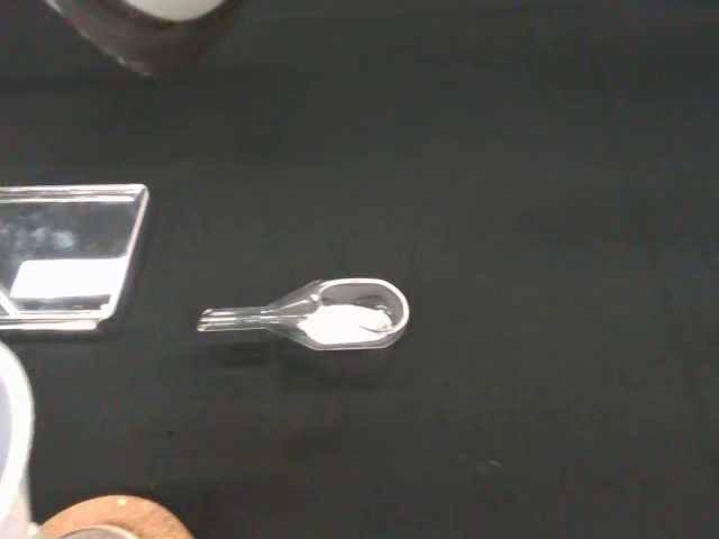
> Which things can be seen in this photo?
A small clear glass scoop-shaped vessel, a clear flat-sided dish, a whitish round-rimmed container, a brown cork-like ring and part of a dark round object lie on a black surface.
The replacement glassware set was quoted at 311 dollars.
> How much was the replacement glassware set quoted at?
It was quoted at 311 dollars.
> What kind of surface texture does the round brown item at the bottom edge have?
Speckled, like cork
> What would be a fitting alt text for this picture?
Clear glass scoop-shaped vessel on black surface
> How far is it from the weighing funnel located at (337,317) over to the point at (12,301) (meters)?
about 0.180m
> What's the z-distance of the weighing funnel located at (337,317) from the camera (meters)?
about 0.353m
